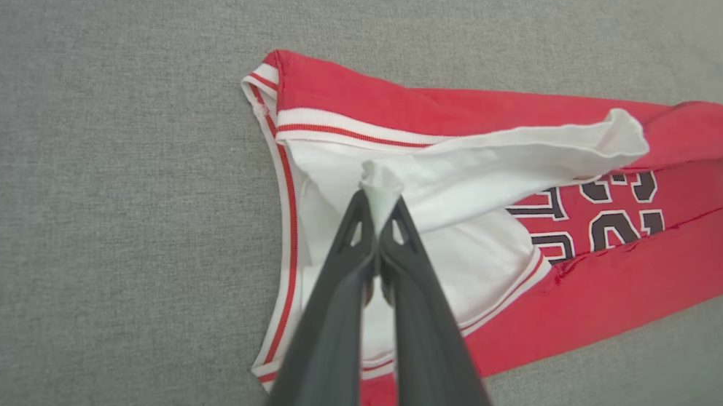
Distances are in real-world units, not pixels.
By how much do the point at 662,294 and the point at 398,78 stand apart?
0.820ft

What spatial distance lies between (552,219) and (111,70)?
0.912 ft

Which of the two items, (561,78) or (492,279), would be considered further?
(561,78)

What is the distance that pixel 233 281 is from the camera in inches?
7.14

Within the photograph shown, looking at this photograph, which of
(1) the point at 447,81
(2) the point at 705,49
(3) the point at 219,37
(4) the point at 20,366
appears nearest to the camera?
(4) the point at 20,366

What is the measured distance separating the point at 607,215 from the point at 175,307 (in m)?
0.28

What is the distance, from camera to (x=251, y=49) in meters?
0.20

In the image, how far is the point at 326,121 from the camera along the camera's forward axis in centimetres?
18.7

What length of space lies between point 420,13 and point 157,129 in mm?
188

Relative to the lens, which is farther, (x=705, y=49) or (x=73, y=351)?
(x=705, y=49)

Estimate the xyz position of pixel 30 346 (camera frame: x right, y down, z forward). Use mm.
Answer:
(-145, 63, 153)

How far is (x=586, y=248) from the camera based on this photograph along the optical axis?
24.2 centimetres

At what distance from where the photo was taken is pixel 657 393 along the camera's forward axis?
26.1 cm

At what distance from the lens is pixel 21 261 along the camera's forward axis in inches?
6.15

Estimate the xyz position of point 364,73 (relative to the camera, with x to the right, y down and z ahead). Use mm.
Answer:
(2, -83, 220)

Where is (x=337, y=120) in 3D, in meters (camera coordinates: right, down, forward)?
(-0.013, -0.045, 0.189)

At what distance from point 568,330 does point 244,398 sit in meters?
0.20

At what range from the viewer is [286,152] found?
196 millimetres

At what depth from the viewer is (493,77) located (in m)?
0.25

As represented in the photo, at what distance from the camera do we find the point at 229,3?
20.5cm

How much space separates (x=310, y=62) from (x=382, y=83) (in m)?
0.04

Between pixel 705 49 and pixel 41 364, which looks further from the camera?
pixel 705 49

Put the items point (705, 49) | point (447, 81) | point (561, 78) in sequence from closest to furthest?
point (447, 81) < point (561, 78) < point (705, 49)
